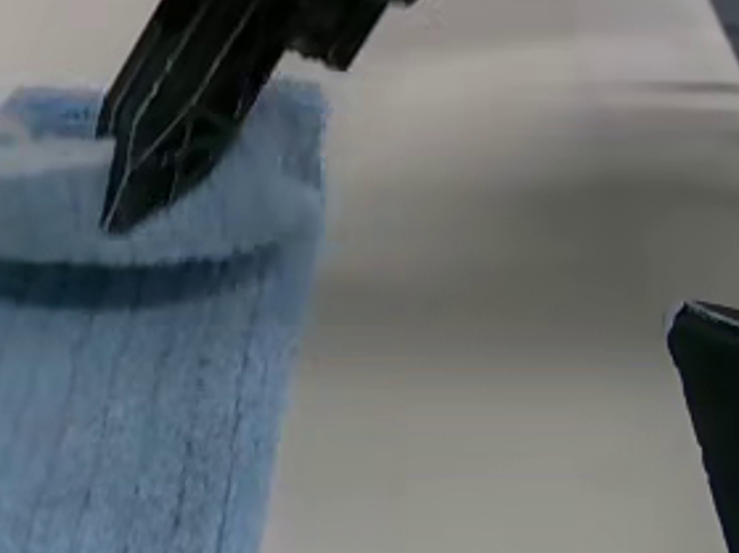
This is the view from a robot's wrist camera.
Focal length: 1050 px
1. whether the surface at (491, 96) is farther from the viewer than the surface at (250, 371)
Yep.
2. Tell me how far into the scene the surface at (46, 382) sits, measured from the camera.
26.8 centimetres.
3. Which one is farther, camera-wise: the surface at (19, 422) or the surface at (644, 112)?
The surface at (644, 112).
